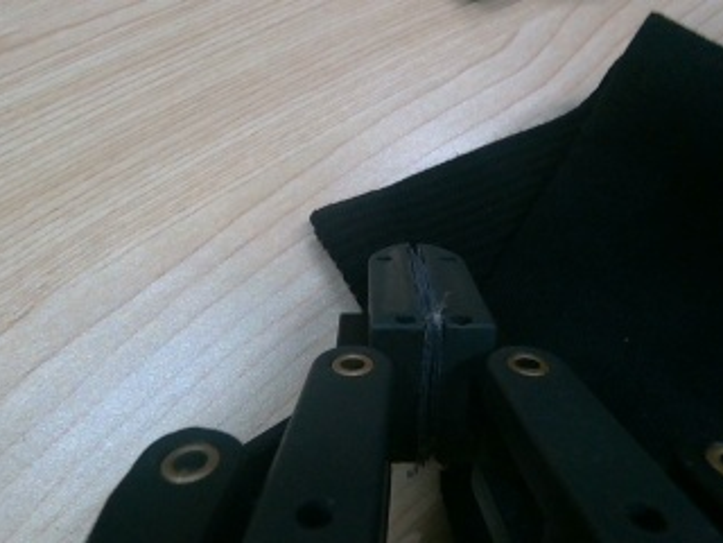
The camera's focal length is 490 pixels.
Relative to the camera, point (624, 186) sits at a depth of 12 centimetres.
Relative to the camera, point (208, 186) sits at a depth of 13 centimetres.
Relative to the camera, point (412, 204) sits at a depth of 11 centimetres.
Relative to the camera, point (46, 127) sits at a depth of 14 centimetres.
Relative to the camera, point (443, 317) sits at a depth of 8 centimetres.
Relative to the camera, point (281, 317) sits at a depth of 12 centimetres.
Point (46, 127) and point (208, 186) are 5 centimetres apart.
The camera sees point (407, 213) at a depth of 11 centimetres.
